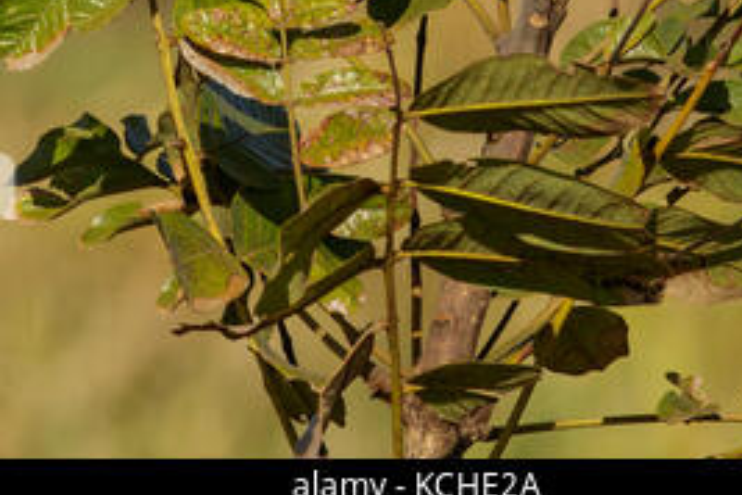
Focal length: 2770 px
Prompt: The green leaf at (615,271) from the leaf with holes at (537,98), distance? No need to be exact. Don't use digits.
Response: eleven centimetres

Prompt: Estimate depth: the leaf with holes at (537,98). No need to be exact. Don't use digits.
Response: one hundred forty-one centimetres

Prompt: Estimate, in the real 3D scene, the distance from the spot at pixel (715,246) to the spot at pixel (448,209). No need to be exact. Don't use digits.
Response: sixteen centimetres

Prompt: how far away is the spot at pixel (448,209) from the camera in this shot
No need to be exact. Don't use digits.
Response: one hundred forty-six centimetres

